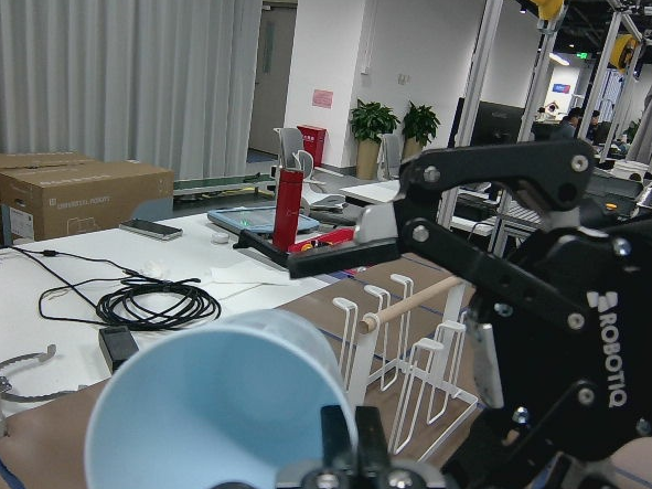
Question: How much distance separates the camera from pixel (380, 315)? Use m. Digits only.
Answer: 0.508

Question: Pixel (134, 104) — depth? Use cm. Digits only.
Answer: 386.0

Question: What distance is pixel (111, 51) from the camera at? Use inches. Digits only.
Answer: 141.8

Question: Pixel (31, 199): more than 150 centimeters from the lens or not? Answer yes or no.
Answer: yes

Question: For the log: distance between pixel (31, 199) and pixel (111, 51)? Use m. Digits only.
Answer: 1.486

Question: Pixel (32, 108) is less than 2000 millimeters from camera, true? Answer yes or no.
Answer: no

